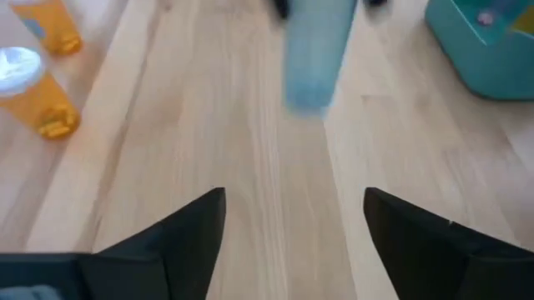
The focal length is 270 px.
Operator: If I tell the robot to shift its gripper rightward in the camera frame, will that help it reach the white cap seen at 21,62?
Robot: No.
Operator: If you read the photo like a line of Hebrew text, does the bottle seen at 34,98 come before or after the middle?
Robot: After.
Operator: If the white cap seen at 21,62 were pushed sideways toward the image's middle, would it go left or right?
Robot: Right.
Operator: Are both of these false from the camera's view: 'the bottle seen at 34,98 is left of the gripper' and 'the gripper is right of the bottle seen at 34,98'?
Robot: No.
